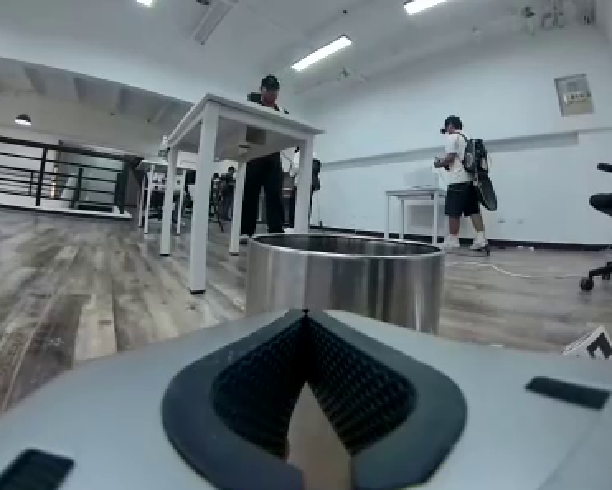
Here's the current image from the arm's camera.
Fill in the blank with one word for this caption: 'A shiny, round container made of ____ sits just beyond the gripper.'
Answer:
Metal
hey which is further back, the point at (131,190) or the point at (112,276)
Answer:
I'd go with the point at (131,190).
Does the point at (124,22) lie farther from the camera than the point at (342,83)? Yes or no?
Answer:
No.
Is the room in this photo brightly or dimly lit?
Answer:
The room is brightly lit, with light fixtures on the ceiling.
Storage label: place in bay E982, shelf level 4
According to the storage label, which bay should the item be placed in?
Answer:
Bay E982
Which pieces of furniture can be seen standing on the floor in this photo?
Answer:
White tables and a black chair
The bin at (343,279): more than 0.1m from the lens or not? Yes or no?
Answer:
Yes.
